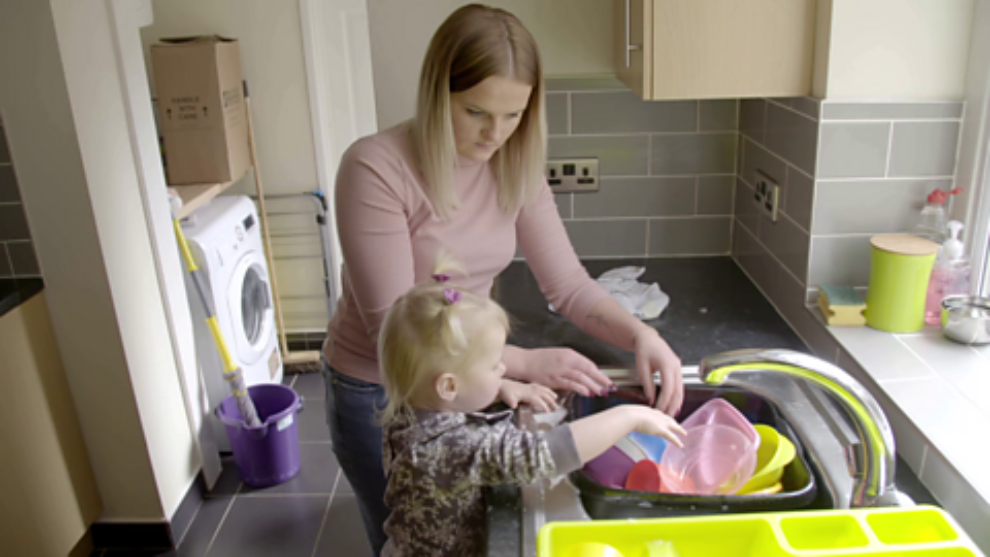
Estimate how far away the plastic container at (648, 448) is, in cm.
121.0
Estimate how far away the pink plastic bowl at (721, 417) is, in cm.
121.7
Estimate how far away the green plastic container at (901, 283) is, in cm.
155.7
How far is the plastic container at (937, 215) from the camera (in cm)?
160.5
